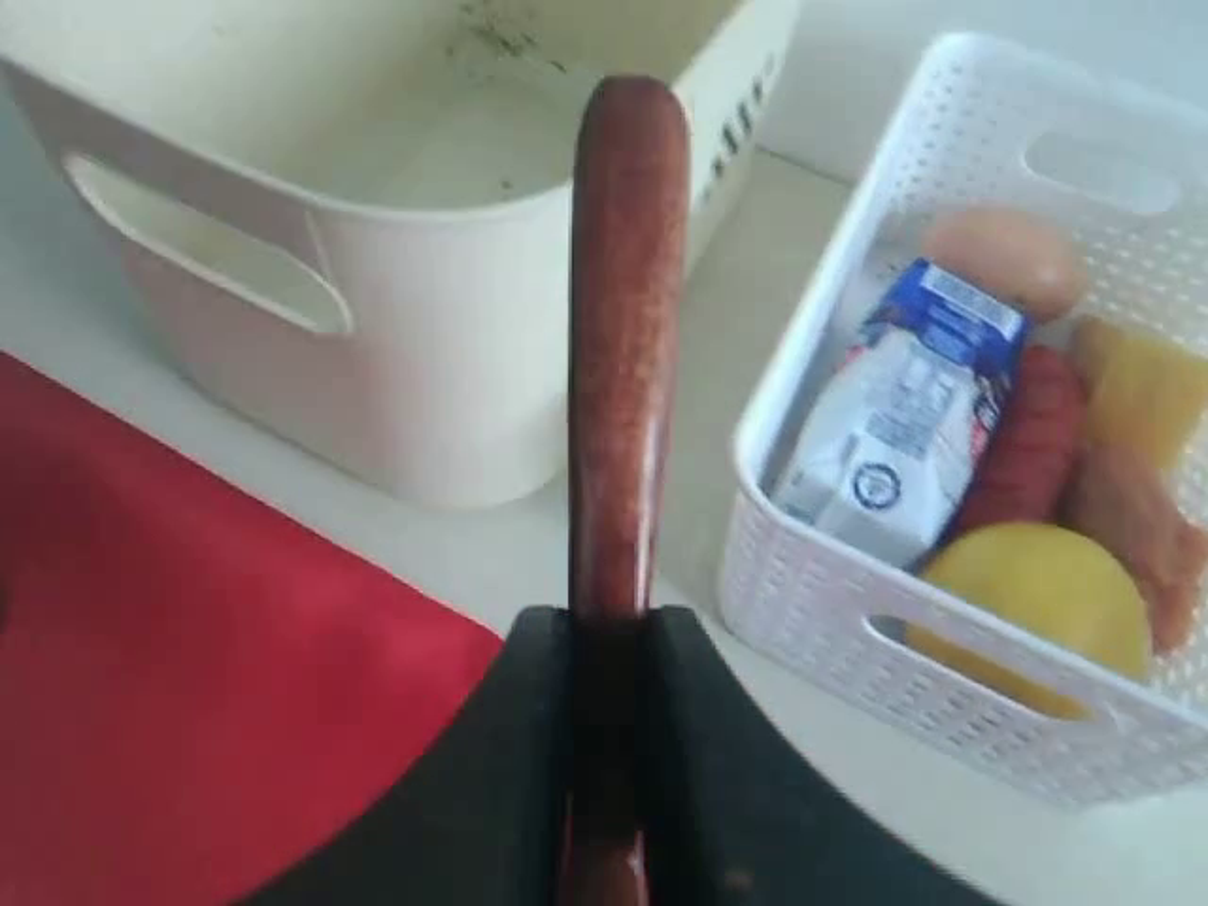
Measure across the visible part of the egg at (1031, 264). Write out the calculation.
Physical span: about 5.8 cm
Opposite edges: (943, 215), (1083, 294)
Apparent span = sqrt((1083 - 943)^2 + (294 - 215)^2) = 161 px
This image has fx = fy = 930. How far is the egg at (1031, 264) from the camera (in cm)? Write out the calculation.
Depth = focal length * physical span / apparent span = 930 * 5.8 / 161 = 33.5 cm
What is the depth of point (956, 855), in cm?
26.2
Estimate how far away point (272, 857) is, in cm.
24.4
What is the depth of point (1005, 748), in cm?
25.8
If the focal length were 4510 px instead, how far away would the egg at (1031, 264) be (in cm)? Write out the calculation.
Depth = focal length * physical span / apparent span = 4510 * 5.8 / 161 = 162.5 cm
